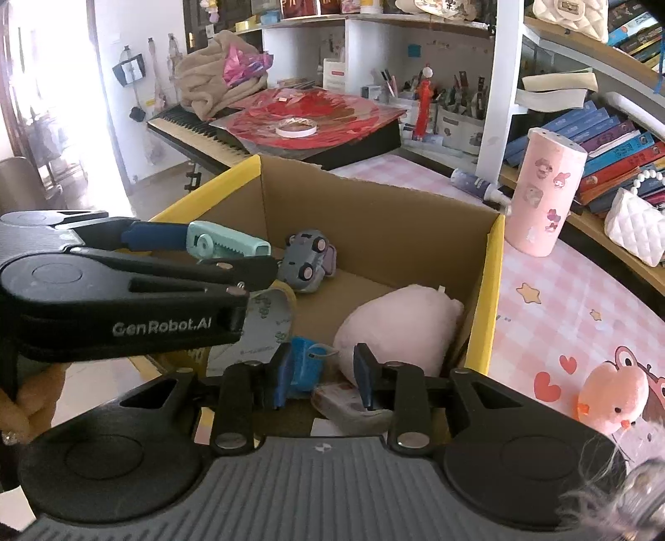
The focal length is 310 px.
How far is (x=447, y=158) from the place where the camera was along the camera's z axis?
0.60 metres

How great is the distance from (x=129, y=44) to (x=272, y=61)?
1718 mm

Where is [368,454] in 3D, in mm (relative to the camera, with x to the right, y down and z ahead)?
(9, 35, 53)

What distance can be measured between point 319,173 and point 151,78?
2390 millimetres

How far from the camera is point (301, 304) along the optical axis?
0.31 metres

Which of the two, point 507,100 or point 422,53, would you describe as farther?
point 422,53

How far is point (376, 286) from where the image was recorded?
0.32m

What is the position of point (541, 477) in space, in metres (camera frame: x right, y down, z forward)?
(0.041, 0.037, 0.037)

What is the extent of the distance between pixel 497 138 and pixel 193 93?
3.017 ft

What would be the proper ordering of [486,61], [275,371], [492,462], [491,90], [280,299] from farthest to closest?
[486,61], [491,90], [280,299], [275,371], [492,462]

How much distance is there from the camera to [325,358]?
0.681 feet

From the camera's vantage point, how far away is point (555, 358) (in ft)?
0.80

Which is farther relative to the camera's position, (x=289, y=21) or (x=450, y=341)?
(x=289, y=21)

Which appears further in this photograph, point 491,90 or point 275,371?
point 491,90

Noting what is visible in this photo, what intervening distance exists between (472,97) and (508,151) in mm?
227

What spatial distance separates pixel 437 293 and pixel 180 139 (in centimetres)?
79.2

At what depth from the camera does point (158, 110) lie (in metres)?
1.91

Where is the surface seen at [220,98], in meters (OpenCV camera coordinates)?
(-0.307, -0.543, 0.800)

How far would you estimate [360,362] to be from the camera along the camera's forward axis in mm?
112

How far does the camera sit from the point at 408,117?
1.959 ft

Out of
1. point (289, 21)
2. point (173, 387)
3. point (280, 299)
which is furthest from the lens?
point (289, 21)

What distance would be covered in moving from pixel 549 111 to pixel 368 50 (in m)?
0.50

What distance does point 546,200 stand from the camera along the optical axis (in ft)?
1.00
